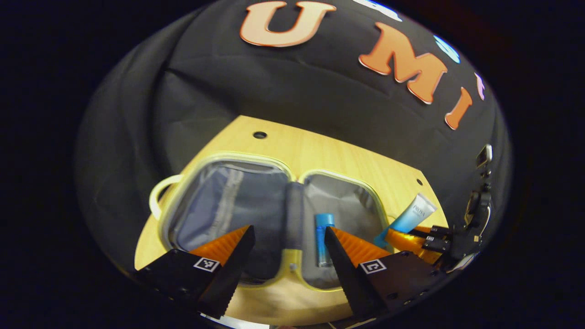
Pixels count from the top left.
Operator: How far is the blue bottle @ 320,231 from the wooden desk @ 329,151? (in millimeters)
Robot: approx 403 mm
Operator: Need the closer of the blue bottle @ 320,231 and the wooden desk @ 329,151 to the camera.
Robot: The blue bottle sits closer.
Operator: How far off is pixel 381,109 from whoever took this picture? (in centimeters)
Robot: I'd say 47.8 cm.
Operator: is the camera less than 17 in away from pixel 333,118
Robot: No.
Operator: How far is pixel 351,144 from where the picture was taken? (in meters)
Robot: 0.668 m.
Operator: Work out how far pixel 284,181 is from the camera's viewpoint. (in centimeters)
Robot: That's 32.9 cm.
